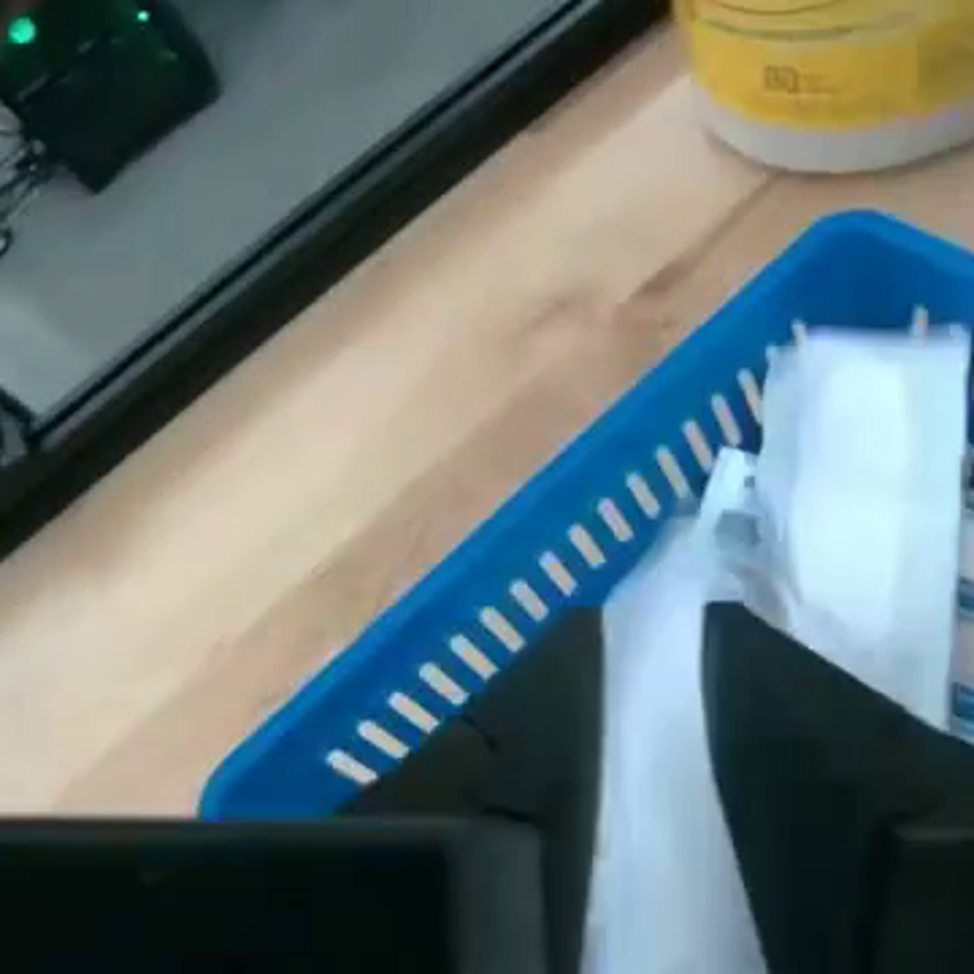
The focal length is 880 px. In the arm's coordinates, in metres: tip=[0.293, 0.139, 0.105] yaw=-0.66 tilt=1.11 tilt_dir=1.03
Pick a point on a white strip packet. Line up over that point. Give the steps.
White strip packet: at (856, 515)
Spot straight below the gripper: (692, 755)
Gap right in the picture ≈ 0.031 m
Gap up in the picture ≈ 0.033 m
Picture right, in the arm's axes = (cos(yaw), sin(yaw)) = (cos(-0.66), sin(-0.66)) = (0.790, -0.613)
Picture up, in the arm's axes = (-sin(yaw), cos(yaw)) = (0.613, 0.790)
Move = gap right × picture right + gap up × picture up = 0.031 × (0.790, -0.613) + 0.033 × (0.613, 0.790) = (0.045, 0.007) m
New position = tip + move = (0.293, 0.139) + (0.045, 0.007) = (0.338, 0.146) m
Length of the move = √(0.045² + 0.007²) = 0.046 m
Already lined up (within 0.02 m)? 0.046 ≥ 0.02, so no
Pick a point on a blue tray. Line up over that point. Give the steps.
Blue tray: at (599, 528)
Spot straight below the gripper: (692, 755)
Gap right in the picture ≈ -0.012 m
Gap up in the picture ≈ 0.042 m
Picture right, in the arm's axes = (cos(yaw), sin(yaw)) = (cos(-0.66), sin(-0.66)) = (0.790, -0.613)
Picture up, in the arm's axes = (-sin(yaw), cos(yaw)) = (0.613, 0.790)
Move = gap right × picture right + gap up × picture up = -0.012 × (0.790, -0.613) + 0.042 × (0.613, 0.790) = (0.016, 0.041) m
New position = tip + move = (0.293, 0.139) + (0.016, 0.041) = (0.309, 0.180) m
Length of the move = √(0.016² + 0.041²) = 0.044 m
Already lined up (within 0.02 m)? 0.044 ≥ 0.02, so no
